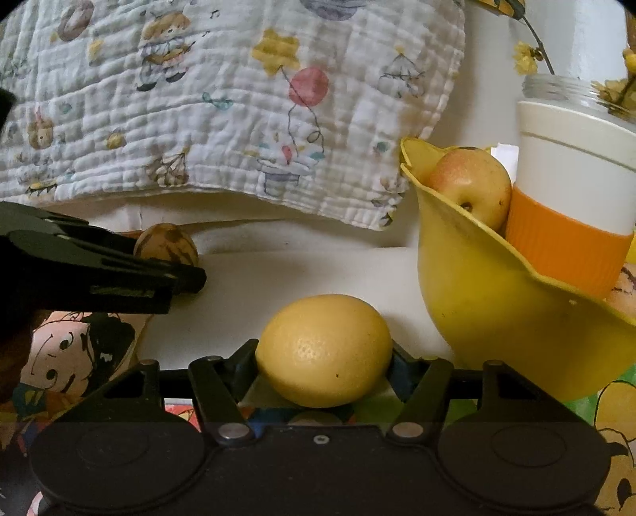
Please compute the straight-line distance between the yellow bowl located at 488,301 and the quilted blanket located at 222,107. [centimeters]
18.3 centimeters.
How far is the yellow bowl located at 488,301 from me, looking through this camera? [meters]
0.112 meters.
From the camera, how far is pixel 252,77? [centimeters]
14.9 centimeters.
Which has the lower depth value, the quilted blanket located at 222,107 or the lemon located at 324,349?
The lemon.
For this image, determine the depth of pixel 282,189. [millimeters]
194 millimeters.
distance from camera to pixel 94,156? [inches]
6.3 inches.
